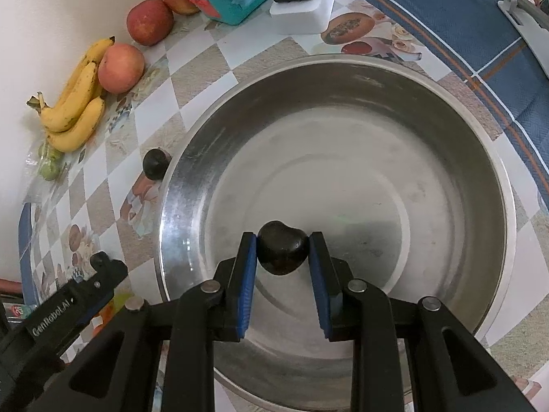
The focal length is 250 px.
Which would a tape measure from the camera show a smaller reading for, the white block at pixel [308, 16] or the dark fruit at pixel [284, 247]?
The dark fruit
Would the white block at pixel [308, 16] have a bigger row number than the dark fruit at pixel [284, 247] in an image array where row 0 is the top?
No
